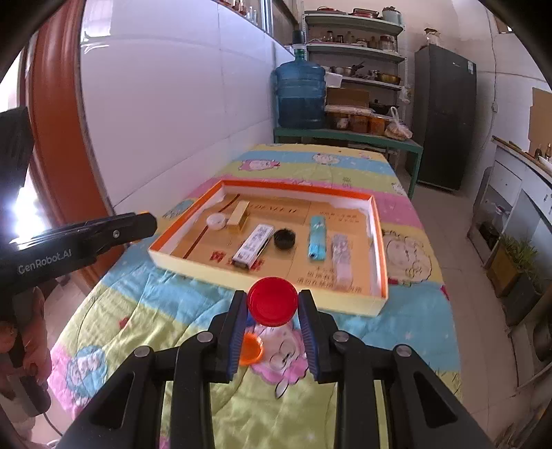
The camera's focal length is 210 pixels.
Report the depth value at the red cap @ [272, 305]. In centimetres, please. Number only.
11.9
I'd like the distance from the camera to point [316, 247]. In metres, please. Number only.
0.273
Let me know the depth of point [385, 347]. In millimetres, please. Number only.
174
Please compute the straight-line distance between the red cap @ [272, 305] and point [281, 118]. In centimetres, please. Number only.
116.0
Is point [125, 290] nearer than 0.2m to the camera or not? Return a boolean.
false
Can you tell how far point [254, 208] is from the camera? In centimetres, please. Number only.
37.6
